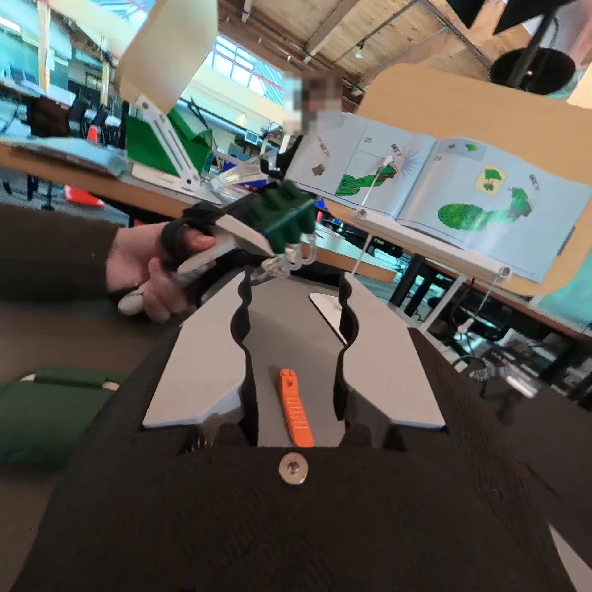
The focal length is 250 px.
Could you check which is nearer to the camera, point (443, 67) or point (22, 328)?
Answer:
point (22, 328)
Find the depth of point (101, 61). Round it. Don't use digits.
Answer:
fifteen feet
From the camera's point of view, is point (279, 196) more than 0.2 feet away? Reply YES or NO.
Answer:
YES
